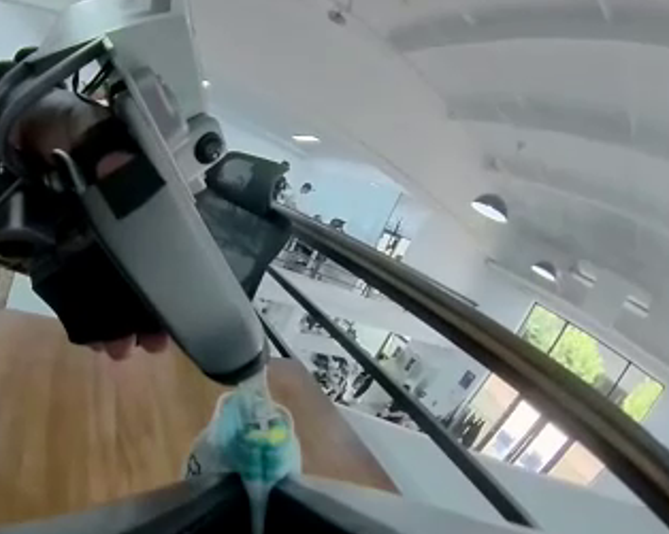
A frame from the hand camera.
Input: Next, the distance between the spot at pixel x=150, y=360 and the spot at pixel x=465, y=466.
[A] 103 centimetres
[B] 60 centimetres
Output: B
Input: What's the depth to the spot at pixel x=154, y=179?
[A] 2 centimetres
[B] 4 centimetres
[C] 9 centimetres
Output: C
Input: Which sits closer to the camera, the spot at pixel x=150, y=360 or the spot at pixel x=373, y=435, in this frame?
[A] the spot at pixel x=150, y=360
[B] the spot at pixel x=373, y=435
Output: A
